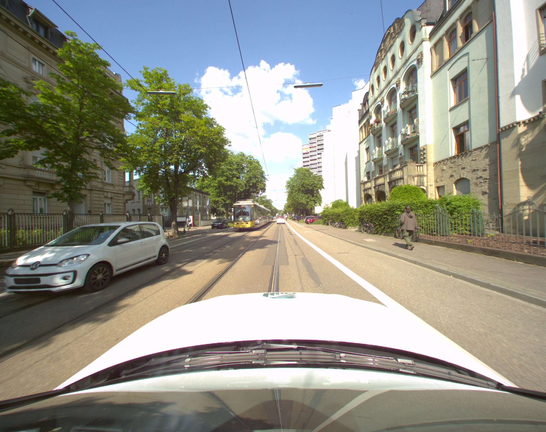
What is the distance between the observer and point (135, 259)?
5560mm

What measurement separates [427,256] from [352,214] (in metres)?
13.4

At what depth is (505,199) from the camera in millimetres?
11039

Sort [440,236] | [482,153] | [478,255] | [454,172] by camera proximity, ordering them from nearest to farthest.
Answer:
[478,255]
[440,236]
[482,153]
[454,172]

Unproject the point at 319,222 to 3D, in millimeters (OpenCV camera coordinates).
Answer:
(7259, 1239, 34715)

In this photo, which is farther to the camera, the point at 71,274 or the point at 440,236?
the point at 440,236

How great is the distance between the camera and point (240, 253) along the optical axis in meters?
8.78

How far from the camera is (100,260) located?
4.50 m

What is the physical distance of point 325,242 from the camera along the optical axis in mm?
11609

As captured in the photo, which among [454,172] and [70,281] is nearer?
[70,281]

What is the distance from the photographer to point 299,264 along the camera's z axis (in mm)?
6371

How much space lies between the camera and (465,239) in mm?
8317

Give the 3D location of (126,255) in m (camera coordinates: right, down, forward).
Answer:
(-3.87, 1.02, 5.27)

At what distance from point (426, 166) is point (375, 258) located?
45.3 ft

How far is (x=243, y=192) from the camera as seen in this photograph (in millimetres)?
46547

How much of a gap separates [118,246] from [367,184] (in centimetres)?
2455

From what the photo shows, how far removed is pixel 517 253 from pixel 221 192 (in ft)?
118

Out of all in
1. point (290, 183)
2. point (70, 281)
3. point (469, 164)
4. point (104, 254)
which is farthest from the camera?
point (290, 183)

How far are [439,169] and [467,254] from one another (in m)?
12.2

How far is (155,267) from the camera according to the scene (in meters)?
6.52

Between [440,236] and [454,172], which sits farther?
[454,172]

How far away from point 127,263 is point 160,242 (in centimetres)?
149

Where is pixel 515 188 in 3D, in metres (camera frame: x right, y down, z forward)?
(12.39, -1.36, 10.62)
